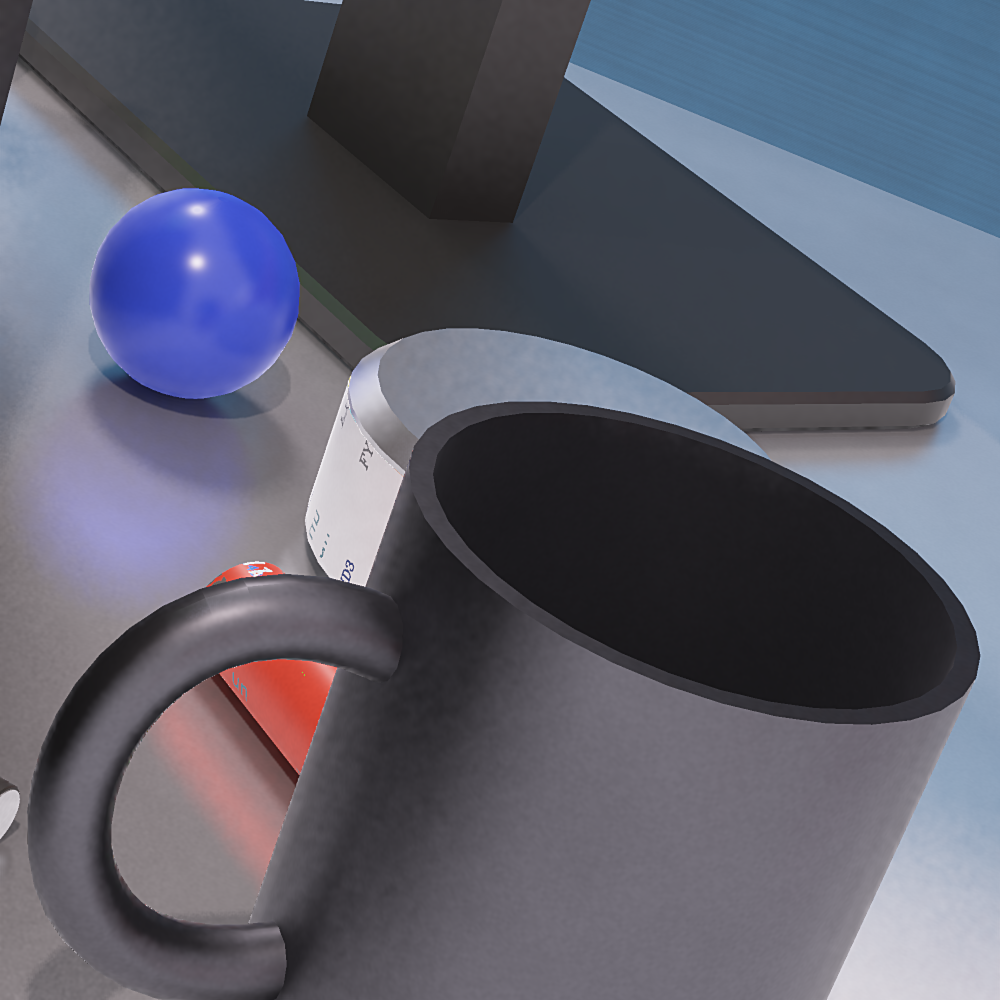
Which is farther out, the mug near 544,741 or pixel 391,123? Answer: Pixel 391,123 is further away.
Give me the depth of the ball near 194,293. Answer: That's 19.9 inches.
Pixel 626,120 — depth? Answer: Pixel 626,120 sits about 30.9 inches away.
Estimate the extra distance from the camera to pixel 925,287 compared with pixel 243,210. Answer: Pixel 925,287 is 8.7 inches farther back.
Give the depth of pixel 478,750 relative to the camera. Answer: It's 12.3 inches away.
